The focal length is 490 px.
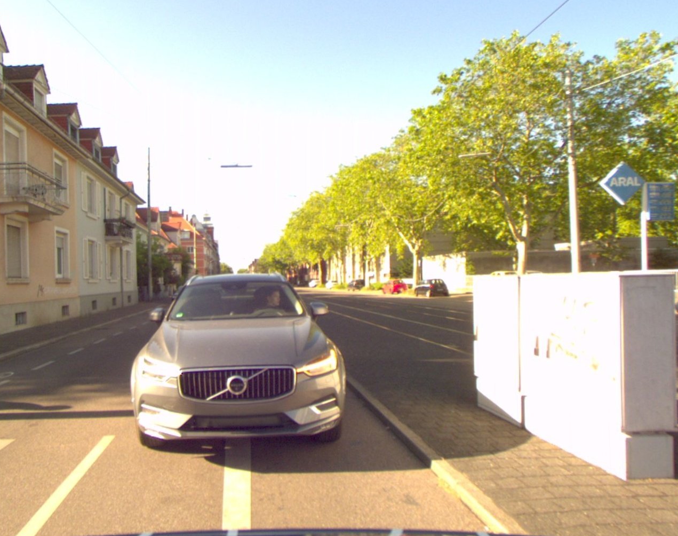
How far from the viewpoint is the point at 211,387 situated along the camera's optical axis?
3.60m

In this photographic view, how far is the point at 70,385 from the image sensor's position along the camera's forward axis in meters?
7.45

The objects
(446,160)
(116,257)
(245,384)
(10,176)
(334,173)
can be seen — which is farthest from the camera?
(334,173)

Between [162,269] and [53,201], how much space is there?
21932mm

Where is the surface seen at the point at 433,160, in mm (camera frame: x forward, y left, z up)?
(30232, -4921, 6166)

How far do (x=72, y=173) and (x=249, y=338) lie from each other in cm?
1907

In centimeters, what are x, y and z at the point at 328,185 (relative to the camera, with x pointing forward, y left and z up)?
(6257, 211, 1030)

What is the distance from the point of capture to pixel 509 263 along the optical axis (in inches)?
1891

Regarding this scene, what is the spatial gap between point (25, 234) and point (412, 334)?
1288 cm

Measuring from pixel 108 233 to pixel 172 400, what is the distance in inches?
964

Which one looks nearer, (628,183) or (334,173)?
(628,183)

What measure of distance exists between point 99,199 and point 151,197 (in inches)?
528

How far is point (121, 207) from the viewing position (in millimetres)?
27868

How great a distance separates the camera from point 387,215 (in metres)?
51.0

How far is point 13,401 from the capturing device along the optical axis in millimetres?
6351

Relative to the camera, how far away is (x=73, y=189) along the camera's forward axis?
19606mm

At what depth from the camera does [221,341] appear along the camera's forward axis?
15.0ft

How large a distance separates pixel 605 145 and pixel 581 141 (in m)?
1.29

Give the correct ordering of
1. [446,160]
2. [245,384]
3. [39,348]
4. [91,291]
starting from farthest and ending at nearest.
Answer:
1. [446,160]
2. [91,291]
3. [39,348]
4. [245,384]

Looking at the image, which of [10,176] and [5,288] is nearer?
[5,288]

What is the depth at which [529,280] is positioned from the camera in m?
36.1

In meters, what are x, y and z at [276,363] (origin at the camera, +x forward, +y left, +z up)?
(4.08, 0.57, -0.82)

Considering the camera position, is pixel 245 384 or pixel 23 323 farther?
pixel 23 323
